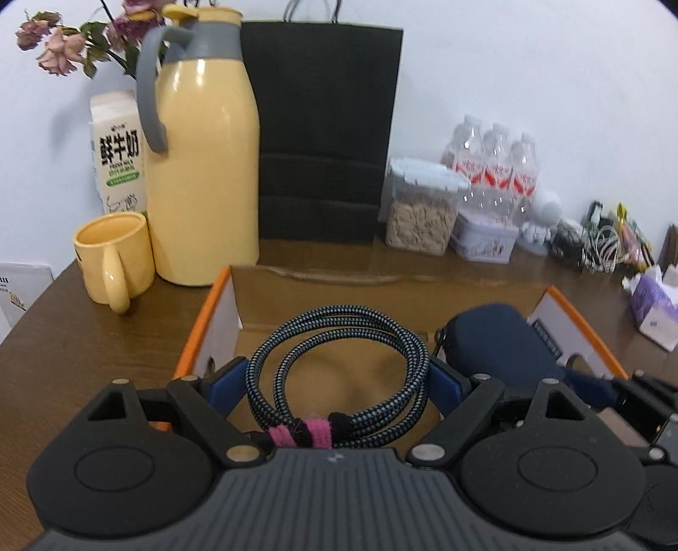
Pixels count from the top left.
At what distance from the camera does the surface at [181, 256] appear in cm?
approx. 31.9cm
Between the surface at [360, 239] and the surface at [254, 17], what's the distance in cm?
approx. 42.3cm
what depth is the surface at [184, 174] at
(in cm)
approx. 27.5cm
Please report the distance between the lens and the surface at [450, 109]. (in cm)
approx. 47.3cm
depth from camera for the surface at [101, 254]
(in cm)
approx. 25.4cm
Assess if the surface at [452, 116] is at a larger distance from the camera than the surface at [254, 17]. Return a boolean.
true
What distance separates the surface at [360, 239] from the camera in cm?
approx. 47.2cm
